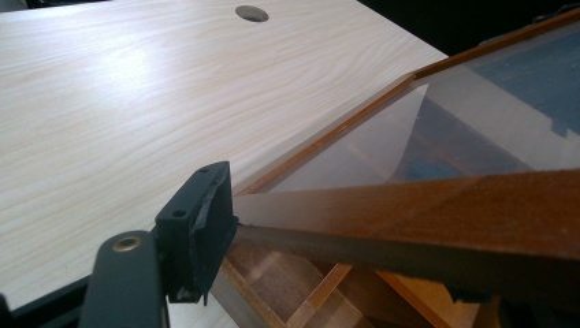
Tell me the distance from the camera to the spot at x=253, y=149. Reply in plain English.
Answer:
Around 0.269 m.
Tell me the distance from the camera to the spot at x=423, y=63. Reply in plain English.
Answer:
Around 0.464 m.
Tell me the distance from the camera to the spot at x=103, y=69. Reply in plain English.
Answer:
Around 0.289 m.
Tell me the distance from the camera to the spot at x=253, y=312. Reply in plain English.
Answer:
Around 0.136 m.
Tell me the distance from the camera to the spot at x=80, y=22. Reply in plain English.
Answer:
Around 0.326 m.
Tell me the distance from the camera to the spot at x=151, y=112. Reply in plain English.
Answer:
Around 0.267 m.
Tell me how far into the scene the spot at x=15, y=155 sits, measured from the camera. Reply in plain English.
Answer:
0.212 m or so.
